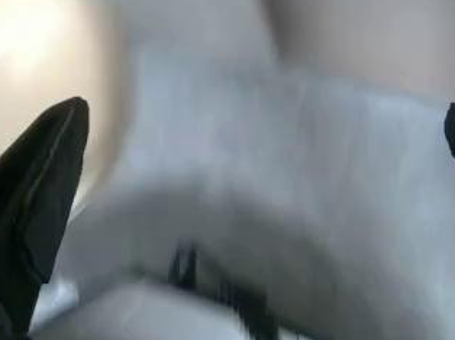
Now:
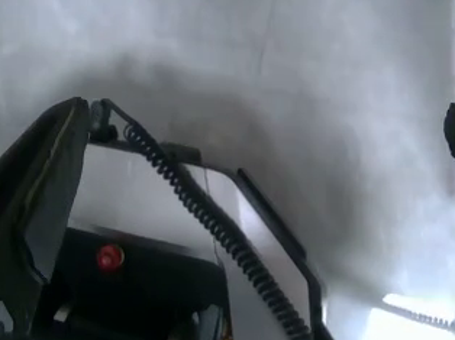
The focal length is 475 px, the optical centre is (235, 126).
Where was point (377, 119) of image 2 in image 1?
[448, 305]
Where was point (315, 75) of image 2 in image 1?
[385, 250]
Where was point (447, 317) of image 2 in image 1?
out of view
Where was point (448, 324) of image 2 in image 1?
out of view
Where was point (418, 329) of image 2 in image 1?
out of view
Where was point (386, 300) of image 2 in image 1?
out of view
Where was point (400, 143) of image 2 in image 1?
out of view
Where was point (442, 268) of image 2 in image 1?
out of view
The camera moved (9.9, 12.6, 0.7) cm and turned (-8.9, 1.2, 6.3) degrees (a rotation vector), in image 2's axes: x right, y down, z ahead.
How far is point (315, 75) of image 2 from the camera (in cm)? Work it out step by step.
Same point in image 1: (385, 250)
Lens distortion: small
Corrected for the turn = (385, 250) rotated by (8.9, -1.2, -6.3) degrees = (379, 157)
Parallax in y = 157 − 75 = 82 px
Pixels from centre = 157 − 126 = 31 px
Depth = (focal length × move down − pixels from centre × move ahead) ÷ parallax = (475 × 12.6 − 31 × 0.7) ÷ 82 = (5985 − 21.7) ÷ 82 = 5963.3 ÷ 82 = 72.7 cm
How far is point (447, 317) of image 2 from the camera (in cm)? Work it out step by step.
Same point in image 1: out of view, so can't triangulate
Depth ≈ 67.3 cm
